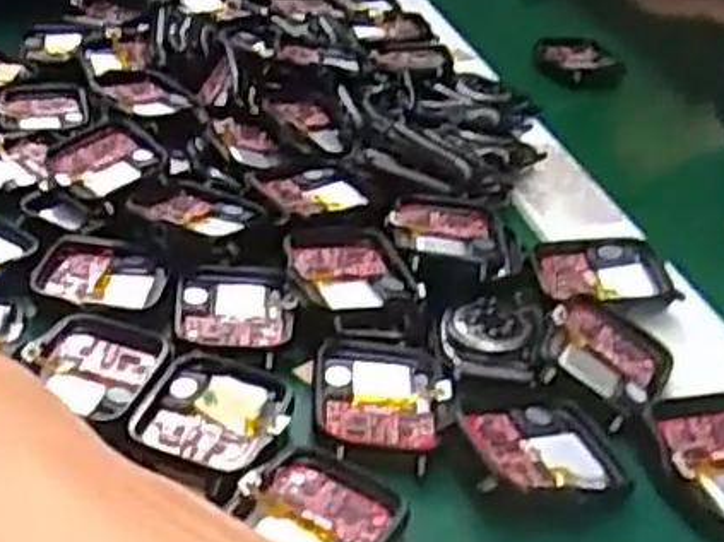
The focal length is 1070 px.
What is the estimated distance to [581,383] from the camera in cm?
31.9

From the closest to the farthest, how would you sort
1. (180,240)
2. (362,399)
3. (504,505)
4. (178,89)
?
(504,505)
(362,399)
(180,240)
(178,89)

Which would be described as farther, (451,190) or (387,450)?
(451,190)

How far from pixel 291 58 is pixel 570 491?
0.775 feet

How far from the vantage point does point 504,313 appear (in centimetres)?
34.5

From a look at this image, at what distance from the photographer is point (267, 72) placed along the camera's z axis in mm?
454

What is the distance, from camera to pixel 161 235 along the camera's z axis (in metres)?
0.35

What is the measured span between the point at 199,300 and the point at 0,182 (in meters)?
0.10

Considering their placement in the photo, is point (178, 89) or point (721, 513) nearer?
point (721, 513)

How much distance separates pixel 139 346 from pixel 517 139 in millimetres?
204

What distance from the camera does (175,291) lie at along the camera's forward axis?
1.105 ft

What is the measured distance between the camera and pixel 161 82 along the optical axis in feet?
1.47

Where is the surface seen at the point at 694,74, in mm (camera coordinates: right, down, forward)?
(433, -262, 1486)

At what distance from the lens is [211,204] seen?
1.216 feet

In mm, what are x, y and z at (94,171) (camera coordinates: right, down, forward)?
(-97, -36, 377)

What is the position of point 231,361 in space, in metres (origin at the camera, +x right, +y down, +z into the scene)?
(-0.038, 0.026, 0.308)

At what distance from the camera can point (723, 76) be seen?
1479 millimetres

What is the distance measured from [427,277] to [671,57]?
1.21 meters

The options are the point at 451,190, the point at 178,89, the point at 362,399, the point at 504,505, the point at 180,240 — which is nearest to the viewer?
the point at 504,505

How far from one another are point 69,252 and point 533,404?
155 millimetres

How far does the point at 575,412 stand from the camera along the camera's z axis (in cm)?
31.1

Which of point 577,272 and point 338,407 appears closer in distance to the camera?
point 338,407

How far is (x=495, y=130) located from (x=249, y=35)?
0.412 feet
